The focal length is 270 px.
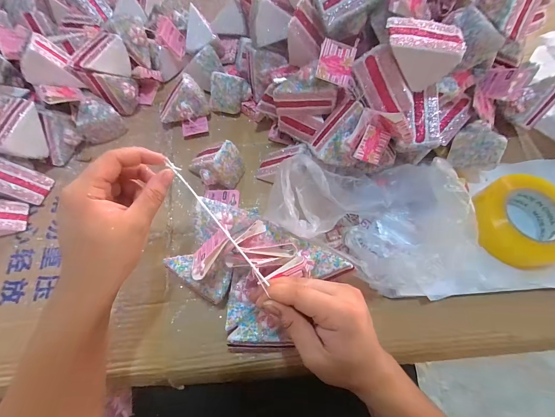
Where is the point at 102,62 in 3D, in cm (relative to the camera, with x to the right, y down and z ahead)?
(-28.5, -23.6, 43.4)

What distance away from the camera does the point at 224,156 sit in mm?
404

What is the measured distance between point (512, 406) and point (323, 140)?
1174mm

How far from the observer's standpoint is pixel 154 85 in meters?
0.53

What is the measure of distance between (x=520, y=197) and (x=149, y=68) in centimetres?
66.8

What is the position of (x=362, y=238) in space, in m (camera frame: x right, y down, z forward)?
(0.133, 0.047, 0.418)

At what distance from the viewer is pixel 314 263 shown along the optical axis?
0.32 m

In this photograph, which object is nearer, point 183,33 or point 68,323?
point 68,323

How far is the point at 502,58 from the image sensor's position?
0.44 meters

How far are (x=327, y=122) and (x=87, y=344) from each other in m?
0.38

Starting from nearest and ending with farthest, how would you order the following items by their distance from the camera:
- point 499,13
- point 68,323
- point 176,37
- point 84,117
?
1. point 68,323
2. point 499,13
3. point 84,117
4. point 176,37

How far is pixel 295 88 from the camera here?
376 mm

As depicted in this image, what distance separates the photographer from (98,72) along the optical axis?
432 millimetres

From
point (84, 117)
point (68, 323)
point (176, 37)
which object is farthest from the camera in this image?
point (176, 37)

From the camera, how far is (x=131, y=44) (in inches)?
18.63

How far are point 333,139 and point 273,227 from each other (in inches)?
5.73

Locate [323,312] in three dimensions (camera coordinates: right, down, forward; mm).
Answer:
(39, 88, 226)

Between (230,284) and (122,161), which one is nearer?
(122,161)

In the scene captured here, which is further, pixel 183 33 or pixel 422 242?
pixel 183 33

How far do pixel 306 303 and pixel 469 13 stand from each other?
1.307 ft

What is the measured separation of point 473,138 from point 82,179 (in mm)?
494

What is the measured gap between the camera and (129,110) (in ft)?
1.66

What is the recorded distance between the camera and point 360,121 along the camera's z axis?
352 mm
